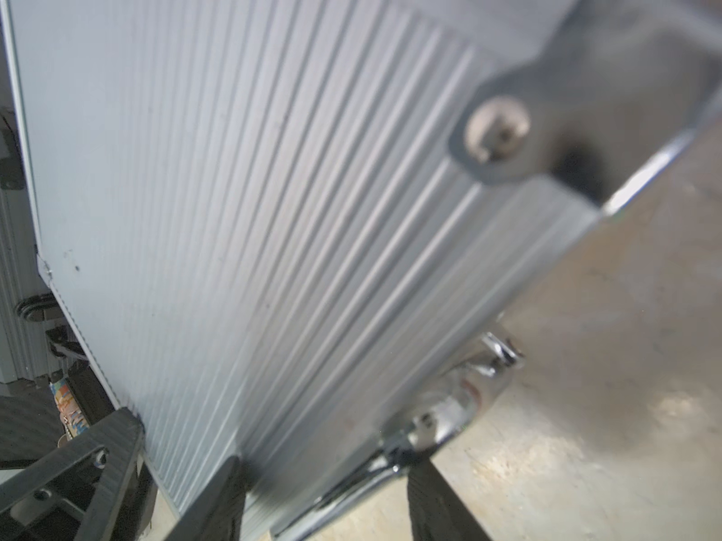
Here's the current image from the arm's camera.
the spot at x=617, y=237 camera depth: 8.0 centimeters.
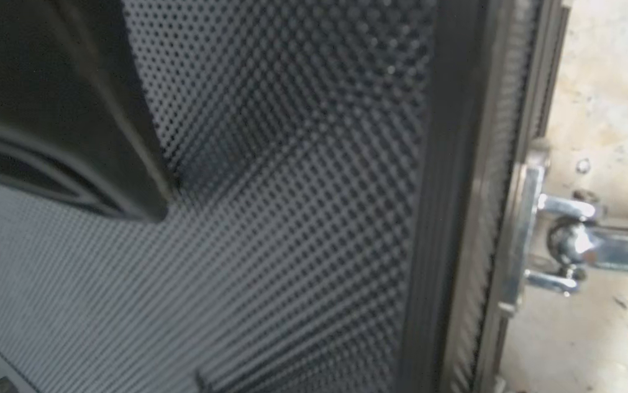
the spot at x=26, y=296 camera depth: 15.4 centimeters.
